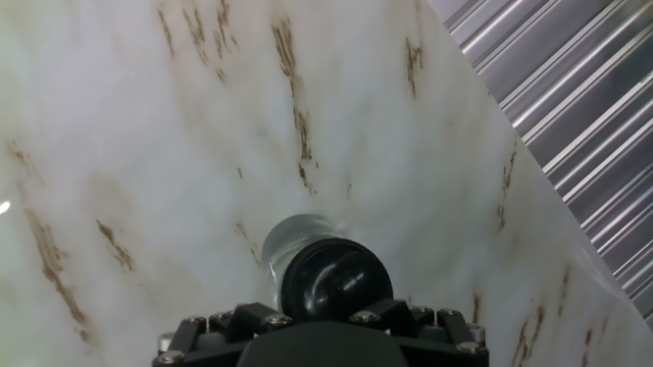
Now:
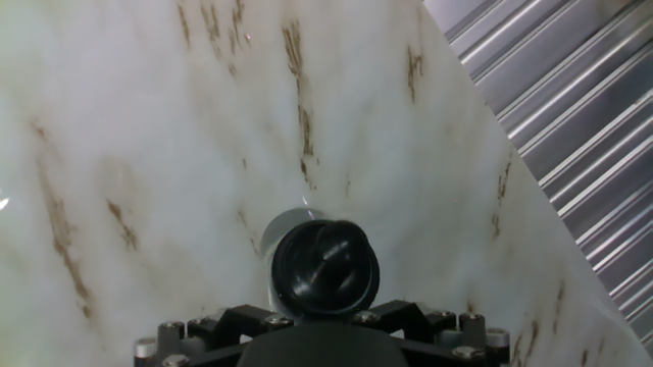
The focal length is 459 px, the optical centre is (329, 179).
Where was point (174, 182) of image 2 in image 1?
[167, 198]
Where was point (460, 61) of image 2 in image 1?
[461, 51]
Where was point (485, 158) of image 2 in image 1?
[489, 150]
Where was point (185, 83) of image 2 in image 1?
[170, 93]
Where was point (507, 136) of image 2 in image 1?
[511, 124]
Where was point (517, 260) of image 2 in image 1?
[523, 249]
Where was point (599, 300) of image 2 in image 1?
[604, 279]
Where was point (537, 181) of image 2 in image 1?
[541, 169]
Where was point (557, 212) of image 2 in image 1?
[562, 198]
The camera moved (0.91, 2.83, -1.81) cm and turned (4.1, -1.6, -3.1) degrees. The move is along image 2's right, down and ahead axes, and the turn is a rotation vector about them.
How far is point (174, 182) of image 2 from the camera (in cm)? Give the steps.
Match in image 1: (167, 198)
Lens distortion: small
Corrected for the turn = (167, 198) rotated by (-4.1, 1.6, 3.1) degrees = (179, 222)
Parallax in y = 222 - 182 = 40 px
Pixels from centre = 222 - 179 = 43 px
Depth = (focal length · move down - pixels from centre · move ahead) / parallax = (459 · 2.83 - 43 · (-1.81)) / 40 = (1298.97 - (-77.83)) / 40 = 1376.8 / 40 = 34.4 cm
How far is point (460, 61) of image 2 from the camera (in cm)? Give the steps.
Match in image 1: (461, 51)
Lens distortion: small
Corrected for the turn = (461, 51) rotated by (-4.1, 1.6, 3.1) degrees = (478, 92)
Parallax in y = 92 - 61 = 31 px
Pixels from centre = 92 - 179 = -87 px
Depth = (focal length · move down - pixels from centre · move ahead) / parallax = (459 · 2.83 - (-87) · (-1.81)) / 31 = (1298.97 - 157.47) / 31 = 1141.5 / 31 = 36.8 cm
